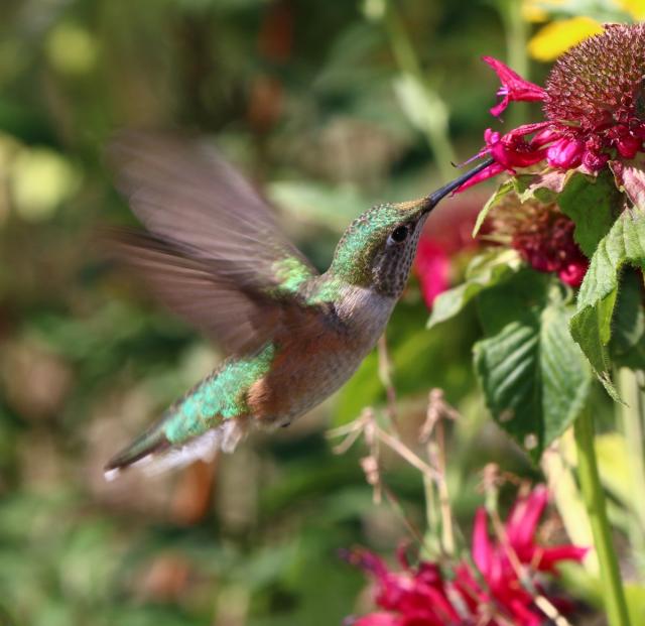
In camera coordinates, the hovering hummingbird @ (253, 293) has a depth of 31.7 cm.
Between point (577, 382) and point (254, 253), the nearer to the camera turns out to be point (577, 382).
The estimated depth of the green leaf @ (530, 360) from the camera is 30.1 cm.
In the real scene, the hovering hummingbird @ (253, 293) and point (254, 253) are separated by 2.2 cm, point to point.
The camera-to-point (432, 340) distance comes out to 35.3 cm.
